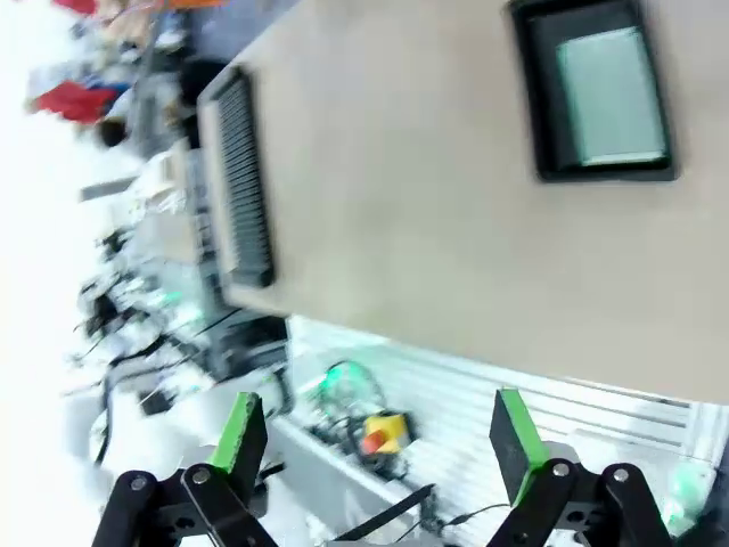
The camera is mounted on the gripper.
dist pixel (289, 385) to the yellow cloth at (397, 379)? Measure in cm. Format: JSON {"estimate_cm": null}
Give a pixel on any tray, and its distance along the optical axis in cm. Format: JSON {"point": [526, 80], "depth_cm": 33.5}
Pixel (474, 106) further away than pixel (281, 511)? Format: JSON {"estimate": false}
